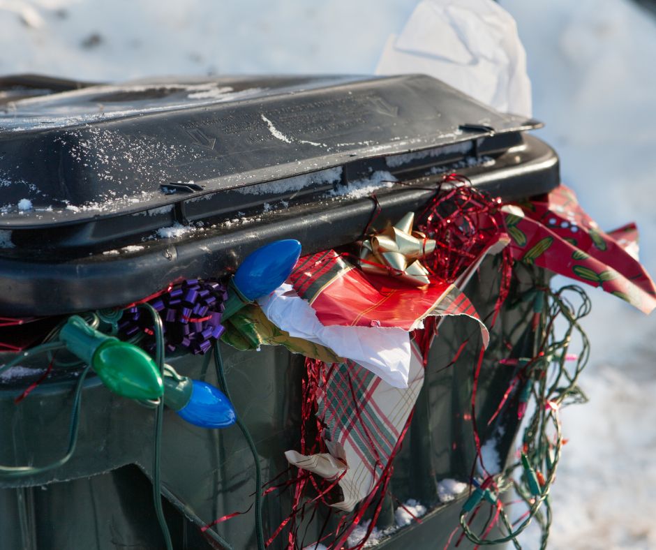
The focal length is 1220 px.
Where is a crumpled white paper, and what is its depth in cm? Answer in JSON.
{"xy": [343, 338], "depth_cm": 122.5}
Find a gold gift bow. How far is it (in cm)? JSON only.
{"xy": [398, 253], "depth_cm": 132.9}
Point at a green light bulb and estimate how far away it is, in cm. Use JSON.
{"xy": [114, 360], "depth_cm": 110.6}
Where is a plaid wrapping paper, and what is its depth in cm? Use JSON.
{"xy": [360, 426], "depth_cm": 133.8}
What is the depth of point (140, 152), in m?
1.287
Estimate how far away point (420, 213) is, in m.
1.433
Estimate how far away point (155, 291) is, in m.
1.207
